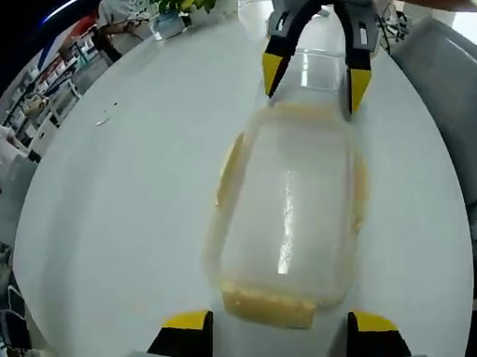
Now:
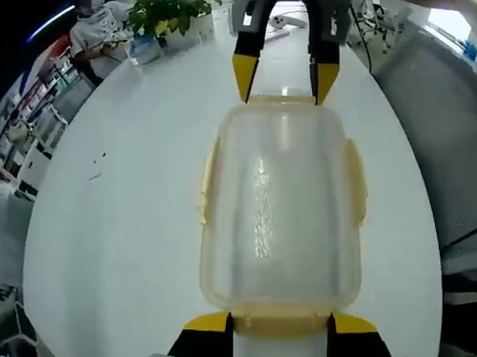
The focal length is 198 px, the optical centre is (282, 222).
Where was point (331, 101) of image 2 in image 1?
hidden
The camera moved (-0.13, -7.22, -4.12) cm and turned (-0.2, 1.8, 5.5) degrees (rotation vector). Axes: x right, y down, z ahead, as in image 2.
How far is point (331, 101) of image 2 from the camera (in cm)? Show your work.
Same point in image 1: hidden, so can't triangulate
Depth ≈ 28.4 cm
